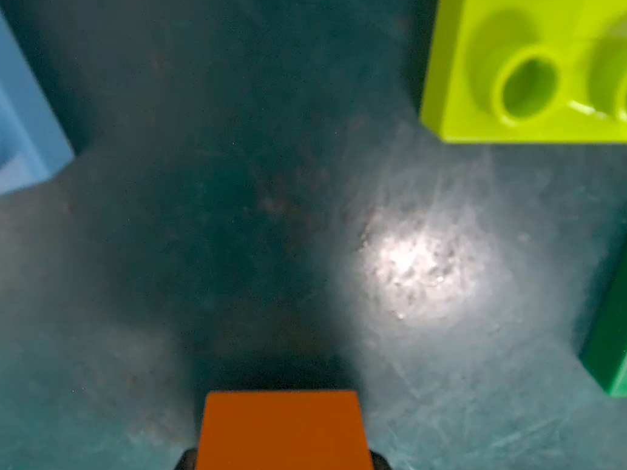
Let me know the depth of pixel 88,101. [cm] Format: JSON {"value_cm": 5.9}
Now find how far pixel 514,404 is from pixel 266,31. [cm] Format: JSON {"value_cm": 8.8}
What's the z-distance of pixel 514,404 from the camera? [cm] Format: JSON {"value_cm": 9.3}
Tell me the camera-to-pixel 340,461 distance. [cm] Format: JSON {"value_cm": 7.6}
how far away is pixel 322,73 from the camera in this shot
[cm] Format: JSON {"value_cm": 6.2}
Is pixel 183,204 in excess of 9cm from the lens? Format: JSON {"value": false}
